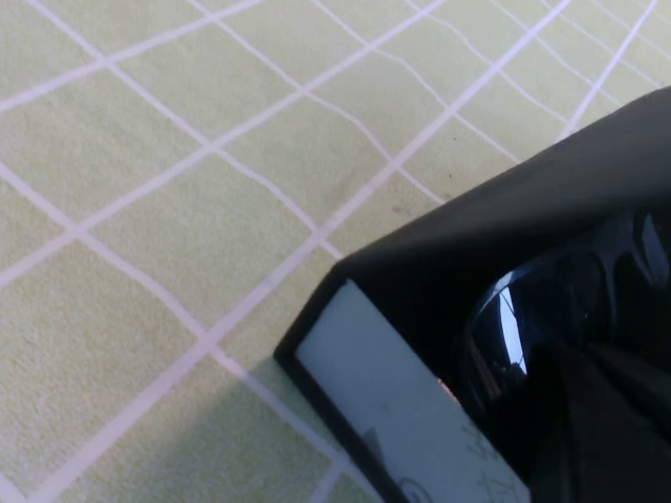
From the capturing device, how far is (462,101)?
241 millimetres

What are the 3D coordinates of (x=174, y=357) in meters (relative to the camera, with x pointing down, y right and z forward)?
(0.021, -0.033, 0.134)

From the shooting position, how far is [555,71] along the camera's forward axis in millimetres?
286

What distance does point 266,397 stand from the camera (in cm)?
13.8

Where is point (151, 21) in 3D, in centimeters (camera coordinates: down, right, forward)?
(-7.4, -5.5, 19.7)

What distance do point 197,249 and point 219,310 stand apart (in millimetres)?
17

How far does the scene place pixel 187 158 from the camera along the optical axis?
0.169 metres

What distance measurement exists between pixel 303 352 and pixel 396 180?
0.082 m

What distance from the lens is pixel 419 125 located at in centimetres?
22.1

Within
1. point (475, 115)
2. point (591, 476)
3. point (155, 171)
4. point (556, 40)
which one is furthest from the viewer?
point (556, 40)

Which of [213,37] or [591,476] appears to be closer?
[591,476]

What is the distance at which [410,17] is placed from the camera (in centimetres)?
26.2

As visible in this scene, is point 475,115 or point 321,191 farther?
point 475,115

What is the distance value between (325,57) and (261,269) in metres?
0.100

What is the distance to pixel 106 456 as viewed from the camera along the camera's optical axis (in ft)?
0.389

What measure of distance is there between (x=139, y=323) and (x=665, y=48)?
348mm

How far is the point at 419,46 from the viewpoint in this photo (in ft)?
0.825

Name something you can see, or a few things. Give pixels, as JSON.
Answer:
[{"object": "black glasses", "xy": [529, 315]}]
